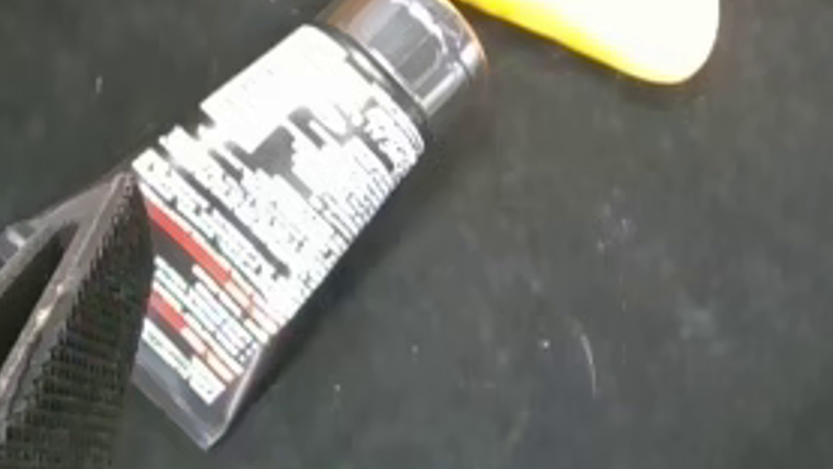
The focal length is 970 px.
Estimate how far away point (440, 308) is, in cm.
28.6
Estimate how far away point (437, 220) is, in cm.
29.4
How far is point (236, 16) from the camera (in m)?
0.29
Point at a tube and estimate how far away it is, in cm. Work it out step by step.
Pixel: (272, 175)
Opposite edges: (186, 123), (350, 240)
Span in pixels = sqrt((350 - 186)^2 + (240 - 123)^2) = 201 px
Real span: about 5.3 cm
Distance = focal length * real span / span in pixels = 970 * 5.3 / 201 = 25.6 cm
